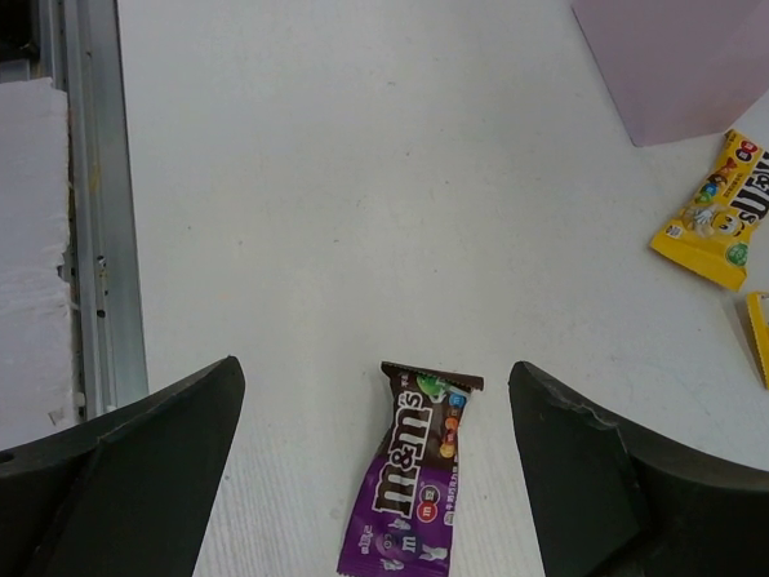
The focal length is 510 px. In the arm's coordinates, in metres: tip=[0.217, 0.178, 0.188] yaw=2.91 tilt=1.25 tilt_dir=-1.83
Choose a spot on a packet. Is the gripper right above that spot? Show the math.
Packet: pixel (400, 528)
Where the gripper would land: (363, 442)
Error right in the image ≈ 0.022 m
Error up in the image ≈ -0.048 m
Image right, in the arm's axes = (cos(yaw), sin(yaw)) = (cos(2.91), sin(2.91)) = (-0.973, 0.230)
Image up, in the arm's axes = (-sin(yaw), cos(yaw)) = (-0.230, -0.973)
Move = error right × image right + error up × image up = 0.022 × (-0.973, 0.230) + (-0.048) × (-0.230, -0.973) = (-0.010, 0.052) m
Target = tip + move = (0.217, 0.178) + (-0.010, 0.052) = (0.207, 0.230) m
Distance to move = √((-0.010)² + 0.052²) = 0.053 m
Lined up (within 0.02 m)? 0.053 ≥ 0.02, so no
